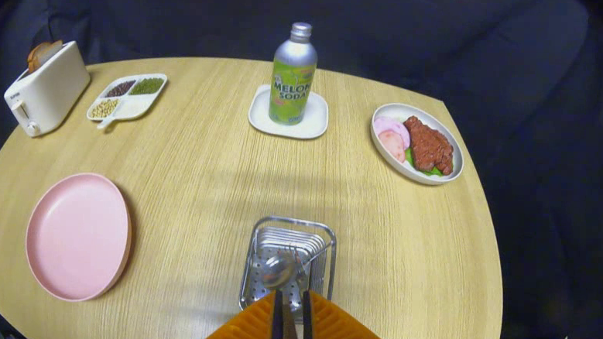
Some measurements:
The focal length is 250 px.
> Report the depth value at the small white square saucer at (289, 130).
Its depth is about 43.1 centimeters.
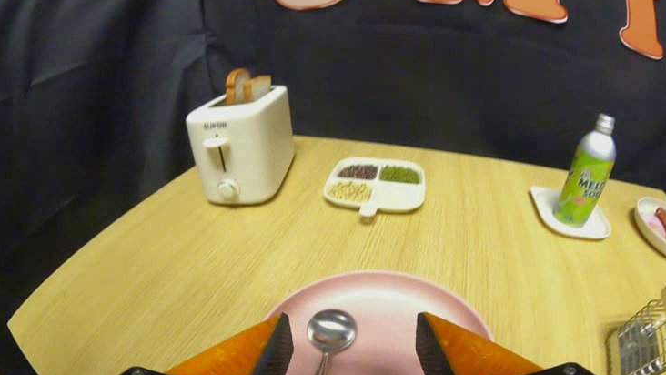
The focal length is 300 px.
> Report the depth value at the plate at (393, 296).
Its depth is about 28.1 centimeters.
